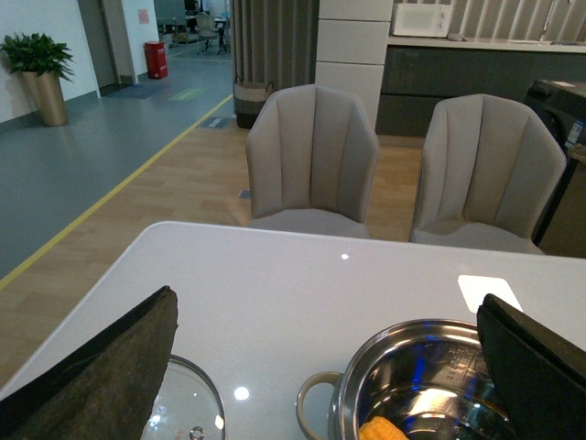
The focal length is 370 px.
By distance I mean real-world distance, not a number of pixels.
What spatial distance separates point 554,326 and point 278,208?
3.494 ft

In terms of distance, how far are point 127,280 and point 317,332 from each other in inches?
14.09

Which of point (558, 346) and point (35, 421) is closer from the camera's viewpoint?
point (35, 421)

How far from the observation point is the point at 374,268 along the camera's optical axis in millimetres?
711

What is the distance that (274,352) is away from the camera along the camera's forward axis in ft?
1.755

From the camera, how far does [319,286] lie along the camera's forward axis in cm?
66.5

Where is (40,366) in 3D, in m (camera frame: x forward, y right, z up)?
(0.501, -0.348, -0.196)

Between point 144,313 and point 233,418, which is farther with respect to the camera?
point 233,418

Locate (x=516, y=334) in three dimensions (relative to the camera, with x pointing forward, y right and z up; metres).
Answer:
(0.084, 0.052, -0.025)

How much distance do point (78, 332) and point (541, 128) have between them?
4.615 feet

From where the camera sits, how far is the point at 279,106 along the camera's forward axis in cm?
134.1

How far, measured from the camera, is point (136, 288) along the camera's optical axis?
64.8cm

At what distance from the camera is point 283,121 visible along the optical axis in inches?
53.48

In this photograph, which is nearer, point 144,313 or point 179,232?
point 144,313

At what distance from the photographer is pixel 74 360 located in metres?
0.070

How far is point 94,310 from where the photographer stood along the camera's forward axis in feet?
1.960

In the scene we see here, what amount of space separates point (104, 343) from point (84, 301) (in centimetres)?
63.4

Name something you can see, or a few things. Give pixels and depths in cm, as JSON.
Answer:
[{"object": "lid", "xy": [184, 413], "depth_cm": 44.8}]
